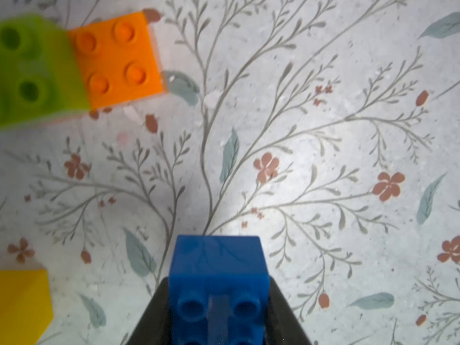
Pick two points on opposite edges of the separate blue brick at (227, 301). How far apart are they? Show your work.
True size ≈ 3.1 cm
Edges: (169, 301), (267, 301)
Size in pixels = 267 - 169 = 98 px
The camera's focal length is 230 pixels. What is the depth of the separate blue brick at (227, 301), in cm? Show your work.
Distance = focal length * true size / size in pixels = 230 * 3.1 / 98 = 7.3 cm
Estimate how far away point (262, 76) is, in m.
0.118
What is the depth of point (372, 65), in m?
0.120
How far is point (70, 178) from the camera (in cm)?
12.1
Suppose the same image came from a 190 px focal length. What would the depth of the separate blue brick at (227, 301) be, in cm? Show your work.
Distance = focal length * true size / size in pixels = 190 * 3.1 / 98 = 6.0 cm
